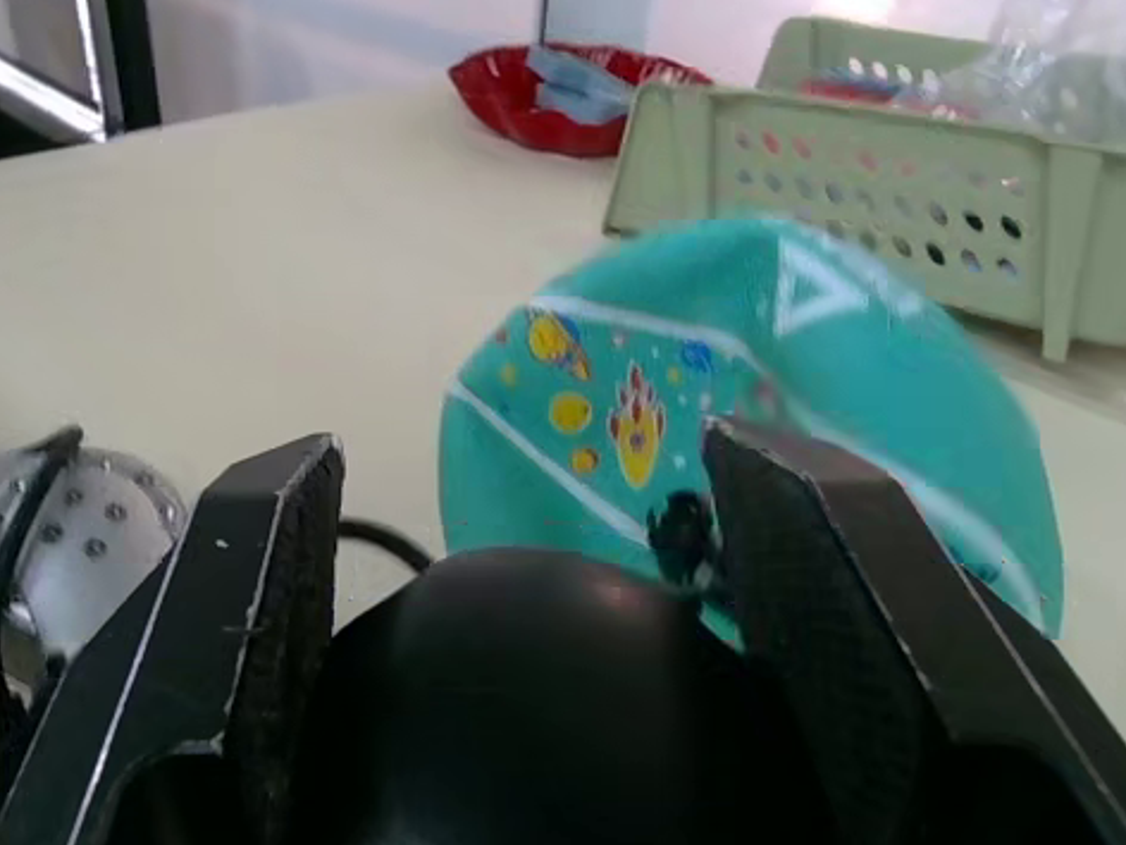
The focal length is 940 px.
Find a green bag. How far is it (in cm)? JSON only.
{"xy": [766, 321], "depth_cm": 24.9}
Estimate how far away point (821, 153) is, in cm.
51.9
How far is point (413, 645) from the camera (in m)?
0.08
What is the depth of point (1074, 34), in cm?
50.0
